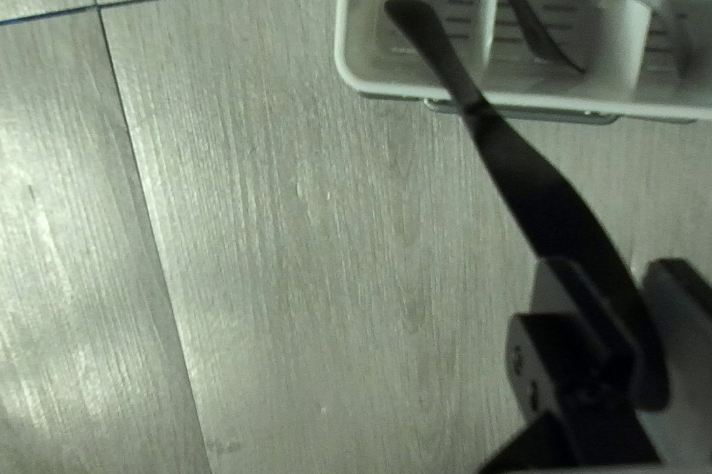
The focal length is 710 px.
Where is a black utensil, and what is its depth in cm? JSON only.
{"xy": [530, 192], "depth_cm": 17.7}
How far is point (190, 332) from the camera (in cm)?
41.2
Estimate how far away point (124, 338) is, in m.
0.420
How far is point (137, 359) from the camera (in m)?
0.424
